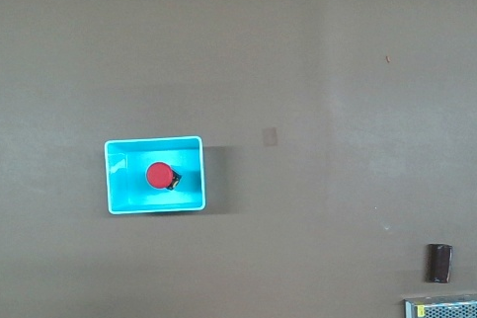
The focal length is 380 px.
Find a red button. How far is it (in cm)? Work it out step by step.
Location: (159, 176)
Endpoints: (146, 175), (173, 175)
Apparent size = 173 − 146 = 27 px
Real size ≈ 3.8 cm
Distance from the camera = focal length × real size ÷ apparent size = 380 × 3.8 ÷ 27 = 53.5 cm
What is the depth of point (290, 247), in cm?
64.0
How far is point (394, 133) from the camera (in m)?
0.63
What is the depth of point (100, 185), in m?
0.64
